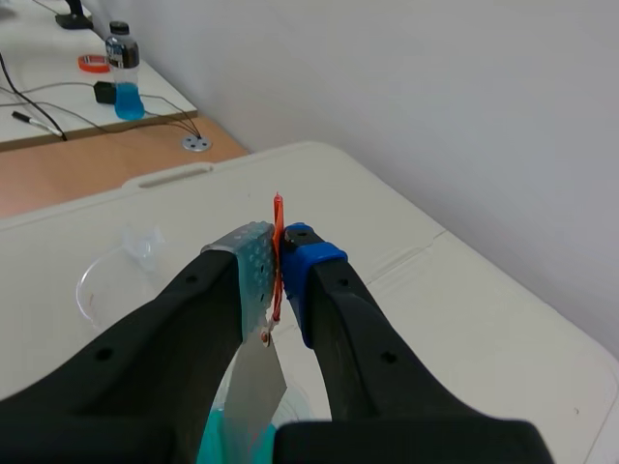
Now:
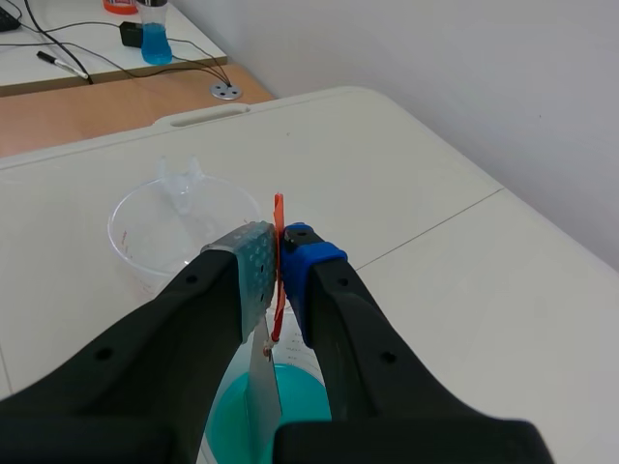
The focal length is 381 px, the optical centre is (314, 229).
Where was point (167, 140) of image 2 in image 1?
[136, 201]
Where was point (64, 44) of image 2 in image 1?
[38, 104]
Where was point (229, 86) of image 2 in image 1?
[199, 138]
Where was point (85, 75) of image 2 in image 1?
[59, 133]
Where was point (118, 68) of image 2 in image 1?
[92, 124]
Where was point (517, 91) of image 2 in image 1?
[454, 142]
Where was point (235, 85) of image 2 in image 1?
[205, 137]
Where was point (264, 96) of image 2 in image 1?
[232, 147]
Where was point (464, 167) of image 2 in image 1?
[412, 212]
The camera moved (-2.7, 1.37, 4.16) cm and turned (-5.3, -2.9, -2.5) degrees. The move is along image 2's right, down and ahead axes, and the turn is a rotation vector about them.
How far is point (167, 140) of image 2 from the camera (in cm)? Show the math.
Same point in image 1: (136, 201)
Lens distortion: small
With the camera's turn undone = (136, 201) rotated by (5.3, 2.9, 2.5) degrees = (159, 159)
Parallax in y = 159 - 140 = 19 px
Pixels from centre = 159 - 229 = -70 px
Depth = (focal length · move down - pixels from centre · move ahead) / parallax = (381 · 1.37 - (-70) · 4.16) / 19 = (521.97 - (-291.2)) / 19 = 813.17 / 19 = 42.8 cm
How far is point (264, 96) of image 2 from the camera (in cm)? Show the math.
Same point in image 1: (232, 147)
Lens distortion: small
With the camera's turn undone = (232, 147) rotated by (5.3, 2.9, 2.5) degrees = (255, 107)
Parallax in y = 107 - 96 = 11 px
Pixels from centre = 107 - 229 = -122 px
Depth = (focal length · move down - pixels from centre · move ahead) / parallax = (381 · 1.37 - (-122) · 4.16) / 11 = (521.97 - (-507.52)) / 11 = 1029.49 / 11 = 93.6 cm
